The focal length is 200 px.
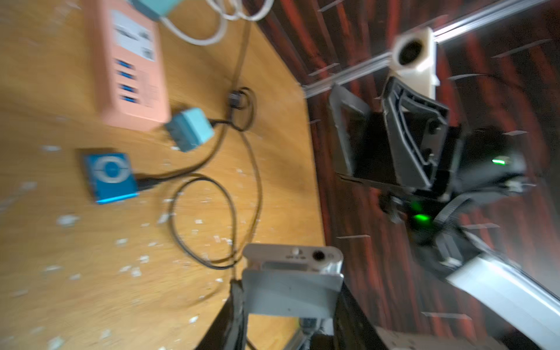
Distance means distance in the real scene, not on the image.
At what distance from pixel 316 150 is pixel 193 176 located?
0.59 metres

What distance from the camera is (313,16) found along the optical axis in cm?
54.5

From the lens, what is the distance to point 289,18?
0.54 metres

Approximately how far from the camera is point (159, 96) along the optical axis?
20.2cm

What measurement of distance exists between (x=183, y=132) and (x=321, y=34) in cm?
56.4

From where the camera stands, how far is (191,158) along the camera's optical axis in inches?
10.23

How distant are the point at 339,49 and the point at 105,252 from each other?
765mm

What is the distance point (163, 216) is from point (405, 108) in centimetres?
24.9

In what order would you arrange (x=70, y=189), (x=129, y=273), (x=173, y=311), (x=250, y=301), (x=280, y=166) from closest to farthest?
(x=250, y=301), (x=70, y=189), (x=129, y=273), (x=173, y=311), (x=280, y=166)

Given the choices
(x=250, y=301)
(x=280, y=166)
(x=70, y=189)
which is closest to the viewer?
(x=250, y=301)

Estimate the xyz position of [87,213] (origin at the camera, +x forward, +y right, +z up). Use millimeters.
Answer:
(161, -165, -28)

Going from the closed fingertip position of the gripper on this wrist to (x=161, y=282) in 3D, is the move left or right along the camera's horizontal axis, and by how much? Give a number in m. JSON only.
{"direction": "left", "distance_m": 0.129}

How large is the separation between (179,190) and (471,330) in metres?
0.77

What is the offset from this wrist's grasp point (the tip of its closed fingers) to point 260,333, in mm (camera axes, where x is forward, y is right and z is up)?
(219, -42, -183)

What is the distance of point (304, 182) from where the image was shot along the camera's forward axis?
0.61 meters

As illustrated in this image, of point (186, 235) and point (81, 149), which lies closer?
point (81, 149)

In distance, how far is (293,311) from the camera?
84 millimetres

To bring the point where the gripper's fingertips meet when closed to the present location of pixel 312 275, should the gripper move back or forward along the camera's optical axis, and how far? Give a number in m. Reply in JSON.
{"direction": "back", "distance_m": 0.017}

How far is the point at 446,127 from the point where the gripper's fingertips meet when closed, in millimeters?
153

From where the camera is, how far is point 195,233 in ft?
0.80

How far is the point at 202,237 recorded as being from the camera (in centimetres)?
25.4

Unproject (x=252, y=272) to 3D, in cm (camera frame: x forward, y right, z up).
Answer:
(8.0, -1.4, -3.6)

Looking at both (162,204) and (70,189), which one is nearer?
(70,189)

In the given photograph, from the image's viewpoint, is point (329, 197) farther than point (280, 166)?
Yes

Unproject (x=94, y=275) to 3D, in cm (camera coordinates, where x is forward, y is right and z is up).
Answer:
(15.9, -15.6, -7.4)

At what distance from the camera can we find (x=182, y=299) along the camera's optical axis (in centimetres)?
21.7

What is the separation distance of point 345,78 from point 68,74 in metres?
0.80
